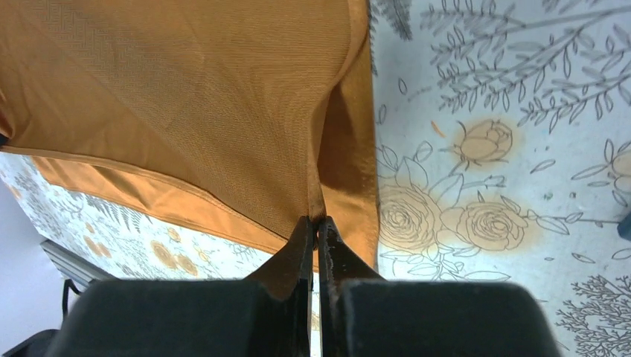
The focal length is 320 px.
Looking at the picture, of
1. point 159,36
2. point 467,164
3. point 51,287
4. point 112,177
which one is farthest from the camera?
point 51,287

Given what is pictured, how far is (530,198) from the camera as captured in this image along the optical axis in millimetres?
126

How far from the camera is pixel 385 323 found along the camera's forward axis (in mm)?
30

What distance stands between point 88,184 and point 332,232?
351mm

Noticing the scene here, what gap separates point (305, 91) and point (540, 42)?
0.305ft

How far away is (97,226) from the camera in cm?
42.1

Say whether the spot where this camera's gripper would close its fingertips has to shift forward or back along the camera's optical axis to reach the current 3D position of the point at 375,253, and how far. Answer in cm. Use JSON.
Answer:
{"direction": "forward", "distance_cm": 3.5}

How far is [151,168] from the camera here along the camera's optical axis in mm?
257

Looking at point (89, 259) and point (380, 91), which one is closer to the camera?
point (380, 91)

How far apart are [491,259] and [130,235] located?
0.38 m

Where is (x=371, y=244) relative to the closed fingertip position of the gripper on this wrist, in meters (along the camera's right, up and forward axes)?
(0.031, -0.017, 0.032)

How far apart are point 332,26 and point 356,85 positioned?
2.6cm

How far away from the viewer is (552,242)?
0.13 m

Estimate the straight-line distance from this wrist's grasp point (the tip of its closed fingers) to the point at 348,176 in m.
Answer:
0.03

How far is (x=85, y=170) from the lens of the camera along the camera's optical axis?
0.33 meters

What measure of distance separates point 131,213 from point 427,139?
12.76 inches

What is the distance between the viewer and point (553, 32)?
9.9cm

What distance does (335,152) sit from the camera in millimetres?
162

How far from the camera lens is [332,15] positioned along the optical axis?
129 millimetres

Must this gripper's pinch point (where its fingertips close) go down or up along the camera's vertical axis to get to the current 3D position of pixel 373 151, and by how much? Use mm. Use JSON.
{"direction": "up", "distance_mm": 33}

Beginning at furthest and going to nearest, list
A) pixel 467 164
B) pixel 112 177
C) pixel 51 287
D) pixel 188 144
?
pixel 51 287
pixel 112 177
pixel 188 144
pixel 467 164

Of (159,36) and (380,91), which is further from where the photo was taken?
(159,36)

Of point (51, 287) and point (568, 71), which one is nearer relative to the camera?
point (568, 71)

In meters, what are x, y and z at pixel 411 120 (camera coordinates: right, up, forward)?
(0.039, 0.026, 0.136)

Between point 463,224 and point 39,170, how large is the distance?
51.0 centimetres

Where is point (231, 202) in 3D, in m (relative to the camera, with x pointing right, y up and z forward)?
(-0.058, -0.014, 0.216)

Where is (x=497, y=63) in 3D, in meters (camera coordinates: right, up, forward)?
(0.062, 0.041, 0.110)
